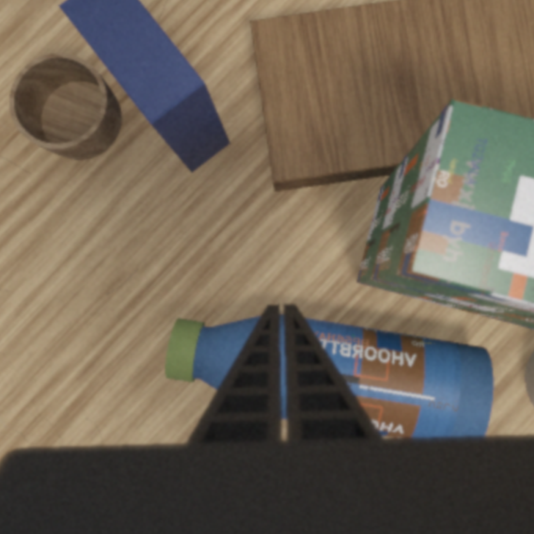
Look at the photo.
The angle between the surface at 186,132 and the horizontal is 90 deg.
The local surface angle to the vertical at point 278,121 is 90 deg.
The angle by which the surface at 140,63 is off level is 0 deg.
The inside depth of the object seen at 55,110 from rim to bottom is 3.2 cm.
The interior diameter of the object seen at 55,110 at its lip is 4.4 cm.
